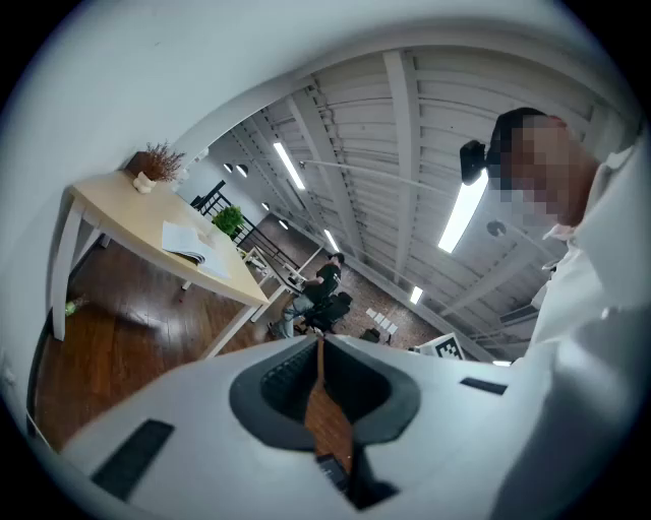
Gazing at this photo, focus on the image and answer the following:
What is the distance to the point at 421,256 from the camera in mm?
3112

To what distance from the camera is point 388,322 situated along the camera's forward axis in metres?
4.347

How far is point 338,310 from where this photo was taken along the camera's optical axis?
2.784 m

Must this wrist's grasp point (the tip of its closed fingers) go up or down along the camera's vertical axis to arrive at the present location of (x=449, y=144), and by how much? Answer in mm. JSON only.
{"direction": "up", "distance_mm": 1295}

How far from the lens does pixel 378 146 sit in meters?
1.873

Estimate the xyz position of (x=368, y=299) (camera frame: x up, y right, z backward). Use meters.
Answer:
(-1.278, 1.373, -4.710)

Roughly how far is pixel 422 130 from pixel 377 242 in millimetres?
2991

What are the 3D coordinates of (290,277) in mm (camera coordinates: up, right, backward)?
(-295, -557, -2381)

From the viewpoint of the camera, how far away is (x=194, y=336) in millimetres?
965

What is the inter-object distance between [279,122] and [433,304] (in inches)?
248.38

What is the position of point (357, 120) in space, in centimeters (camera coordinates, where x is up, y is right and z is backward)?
(196.6, 45.0, -170.3)

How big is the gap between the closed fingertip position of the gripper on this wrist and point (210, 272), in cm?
67.3

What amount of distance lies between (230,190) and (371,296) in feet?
19.942

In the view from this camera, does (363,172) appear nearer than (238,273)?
No

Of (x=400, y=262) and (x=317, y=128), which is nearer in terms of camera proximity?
(x=317, y=128)

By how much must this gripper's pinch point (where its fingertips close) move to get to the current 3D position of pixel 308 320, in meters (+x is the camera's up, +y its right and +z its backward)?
(-1.030, -0.306, -2.478)

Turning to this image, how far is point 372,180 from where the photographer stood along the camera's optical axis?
2.529 metres

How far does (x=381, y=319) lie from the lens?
441.0 cm

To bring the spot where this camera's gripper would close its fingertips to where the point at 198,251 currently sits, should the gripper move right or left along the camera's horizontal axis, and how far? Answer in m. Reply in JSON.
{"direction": "left", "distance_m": 0.502}

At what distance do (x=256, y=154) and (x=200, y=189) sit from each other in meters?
2.348

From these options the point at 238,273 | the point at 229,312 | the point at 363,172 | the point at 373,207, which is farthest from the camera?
the point at 373,207

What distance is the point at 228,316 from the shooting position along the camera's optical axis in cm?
157.7

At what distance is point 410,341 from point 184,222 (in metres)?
5.420

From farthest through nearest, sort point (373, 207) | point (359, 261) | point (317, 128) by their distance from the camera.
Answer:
point (359, 261) → point (373, 207) → point (317, 128)

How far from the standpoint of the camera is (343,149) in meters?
2.356

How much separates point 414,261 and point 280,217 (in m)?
4.453

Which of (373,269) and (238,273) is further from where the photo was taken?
(373,269)
